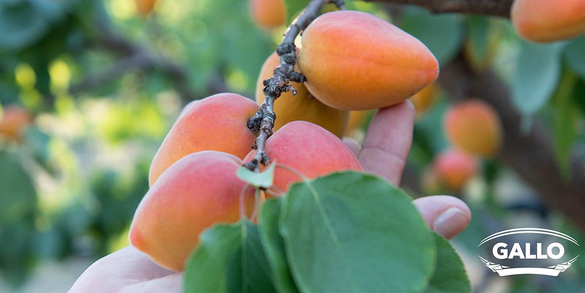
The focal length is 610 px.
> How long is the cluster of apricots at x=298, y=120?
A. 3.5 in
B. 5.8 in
B. 5.8 in
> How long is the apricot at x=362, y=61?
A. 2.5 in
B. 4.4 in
A. 2.5 in
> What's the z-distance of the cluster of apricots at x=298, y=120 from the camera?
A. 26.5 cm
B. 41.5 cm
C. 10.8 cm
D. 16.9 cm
A. 26.5 cm
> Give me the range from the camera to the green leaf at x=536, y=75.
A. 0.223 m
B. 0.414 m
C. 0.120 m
B. 0.414 m
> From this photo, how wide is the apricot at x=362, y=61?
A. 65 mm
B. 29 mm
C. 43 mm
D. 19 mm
C. 43 mm
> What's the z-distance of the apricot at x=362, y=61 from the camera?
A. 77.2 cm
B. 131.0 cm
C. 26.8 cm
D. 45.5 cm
C. 26.8 cm
